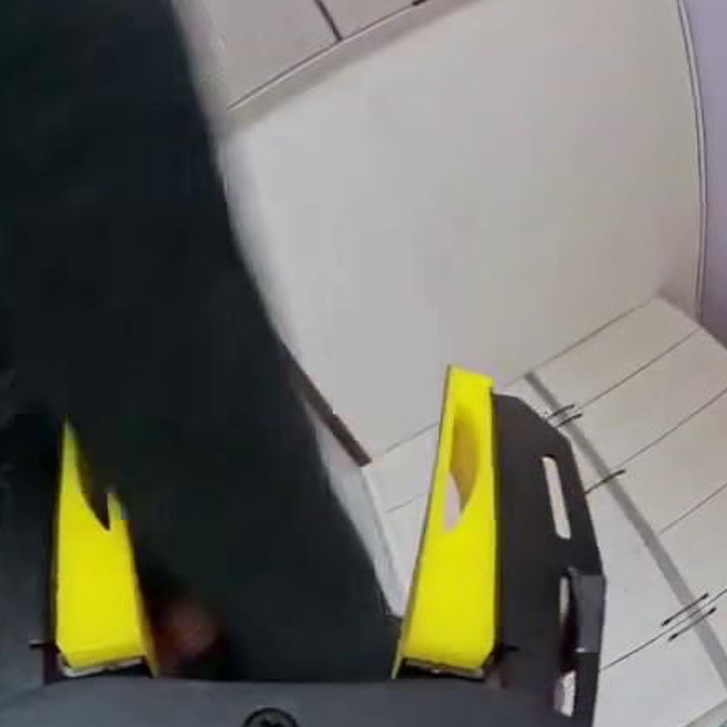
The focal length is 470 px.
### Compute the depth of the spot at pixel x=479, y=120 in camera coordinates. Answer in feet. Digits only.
6.9

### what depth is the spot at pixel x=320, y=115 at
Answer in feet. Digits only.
6.2

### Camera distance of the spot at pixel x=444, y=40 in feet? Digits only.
6.0

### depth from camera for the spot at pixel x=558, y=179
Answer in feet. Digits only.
7.8

